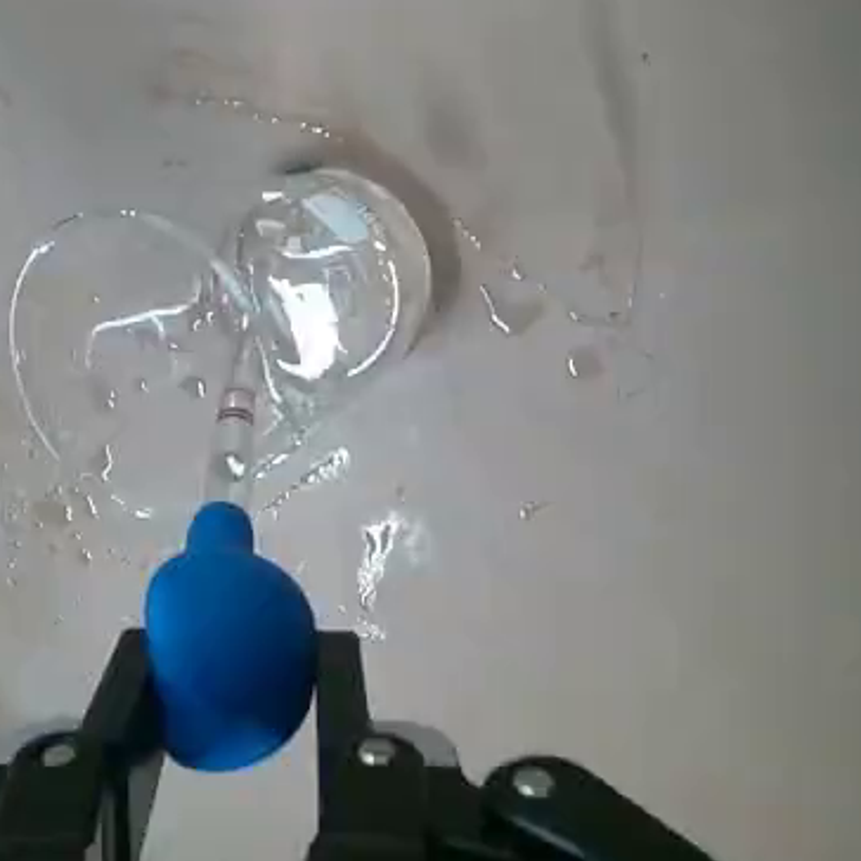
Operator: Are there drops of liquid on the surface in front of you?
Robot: Yes, drops of liquid are scattered on the surface.
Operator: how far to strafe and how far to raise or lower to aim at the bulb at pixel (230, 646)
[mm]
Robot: Left by 1 mm, then up by 14 mm.
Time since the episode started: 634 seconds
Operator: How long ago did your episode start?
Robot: 634 seconds
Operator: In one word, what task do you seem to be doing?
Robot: Pipetting
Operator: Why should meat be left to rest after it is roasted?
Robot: Resting lets the juices settle back through the meat so that fewer run out when it is cut.
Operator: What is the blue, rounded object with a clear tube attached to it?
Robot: A pipette's squeeze bulb
